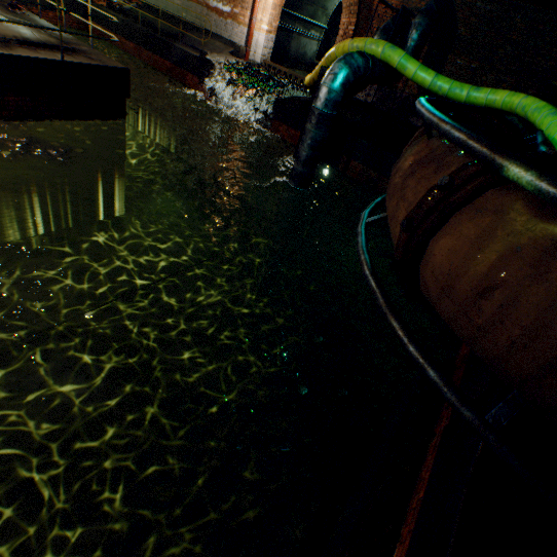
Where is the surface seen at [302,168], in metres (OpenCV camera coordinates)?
(0.64, -2.86, 8.34)

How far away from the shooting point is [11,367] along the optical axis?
7.37 m

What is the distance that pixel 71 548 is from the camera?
558cm

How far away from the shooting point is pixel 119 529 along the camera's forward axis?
19.1 feet

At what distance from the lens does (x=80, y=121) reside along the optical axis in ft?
26.4

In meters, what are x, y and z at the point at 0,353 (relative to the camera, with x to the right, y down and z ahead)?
(-5.96, 1.58, 7.50)

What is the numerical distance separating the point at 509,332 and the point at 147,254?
421 inches

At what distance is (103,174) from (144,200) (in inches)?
147

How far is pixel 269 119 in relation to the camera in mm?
11795

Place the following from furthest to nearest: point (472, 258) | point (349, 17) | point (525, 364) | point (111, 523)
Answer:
point (349, 17) > point (111, 523) > point (472, 258) > point (525, 364)

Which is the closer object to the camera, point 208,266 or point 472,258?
point 472,258

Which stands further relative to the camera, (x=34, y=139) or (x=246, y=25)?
(x=246, y=25)

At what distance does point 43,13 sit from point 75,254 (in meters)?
12.3

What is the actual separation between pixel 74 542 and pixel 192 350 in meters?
4.20

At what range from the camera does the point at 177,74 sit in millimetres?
13608

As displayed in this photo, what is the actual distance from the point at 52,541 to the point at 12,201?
7.11m

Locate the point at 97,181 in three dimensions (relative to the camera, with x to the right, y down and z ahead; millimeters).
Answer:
(-5076, -2759, 9485)

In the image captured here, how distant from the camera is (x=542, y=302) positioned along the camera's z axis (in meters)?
1.38

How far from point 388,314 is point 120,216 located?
10.6 meters

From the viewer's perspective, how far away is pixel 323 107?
7.42 metres

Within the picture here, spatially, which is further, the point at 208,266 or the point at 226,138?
the point at 226,138

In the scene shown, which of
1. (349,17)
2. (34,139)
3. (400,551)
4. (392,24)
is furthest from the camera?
(349,17)

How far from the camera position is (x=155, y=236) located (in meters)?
11.3
